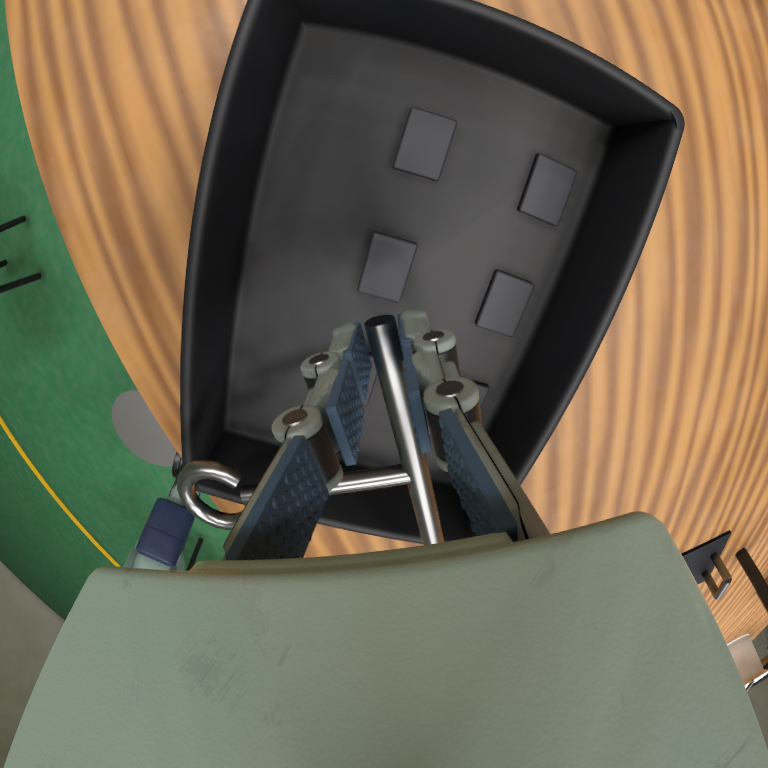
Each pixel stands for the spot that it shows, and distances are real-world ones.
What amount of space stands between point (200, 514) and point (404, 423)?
15.4 centimetres

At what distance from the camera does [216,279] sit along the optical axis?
0.230 m

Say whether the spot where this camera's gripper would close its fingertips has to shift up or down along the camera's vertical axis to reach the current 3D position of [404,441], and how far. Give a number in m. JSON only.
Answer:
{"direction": "down", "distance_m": 0.040}

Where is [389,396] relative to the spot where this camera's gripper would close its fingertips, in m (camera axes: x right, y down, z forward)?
(0.003, 0.017, 0.015)

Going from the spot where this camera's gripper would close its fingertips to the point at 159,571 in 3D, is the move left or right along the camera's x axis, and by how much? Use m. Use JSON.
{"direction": "left", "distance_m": 0.036}

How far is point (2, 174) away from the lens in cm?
81.3

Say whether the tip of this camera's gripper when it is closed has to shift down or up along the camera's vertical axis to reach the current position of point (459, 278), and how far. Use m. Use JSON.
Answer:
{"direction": "up", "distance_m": 0.065}

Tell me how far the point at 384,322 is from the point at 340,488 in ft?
0.327

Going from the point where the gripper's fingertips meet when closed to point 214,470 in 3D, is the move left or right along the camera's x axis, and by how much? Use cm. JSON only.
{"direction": "left", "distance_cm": 9.9}

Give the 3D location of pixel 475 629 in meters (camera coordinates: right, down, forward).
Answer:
(0.010, 0.026, 0.035)

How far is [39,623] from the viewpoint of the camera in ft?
7.812

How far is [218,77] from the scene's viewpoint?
204 mm

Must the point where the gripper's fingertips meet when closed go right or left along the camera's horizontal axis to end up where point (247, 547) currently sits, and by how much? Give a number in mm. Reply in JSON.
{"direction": "left", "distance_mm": 29}

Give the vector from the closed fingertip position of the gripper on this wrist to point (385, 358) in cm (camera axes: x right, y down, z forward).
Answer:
(0.1, 0.0, 0.4)

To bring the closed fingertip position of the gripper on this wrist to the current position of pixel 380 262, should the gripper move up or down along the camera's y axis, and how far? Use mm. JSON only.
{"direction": "up", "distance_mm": 72}

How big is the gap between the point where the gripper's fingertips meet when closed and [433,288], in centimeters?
12.8

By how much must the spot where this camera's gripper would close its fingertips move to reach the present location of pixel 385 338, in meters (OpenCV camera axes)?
(0.001, -0.009, 0.000)

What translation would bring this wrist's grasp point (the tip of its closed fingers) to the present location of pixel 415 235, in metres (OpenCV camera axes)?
(0.022, -0.092, 0.089)

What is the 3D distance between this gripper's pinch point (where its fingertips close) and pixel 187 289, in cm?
12.5

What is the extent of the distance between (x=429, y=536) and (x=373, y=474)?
6.0 cm
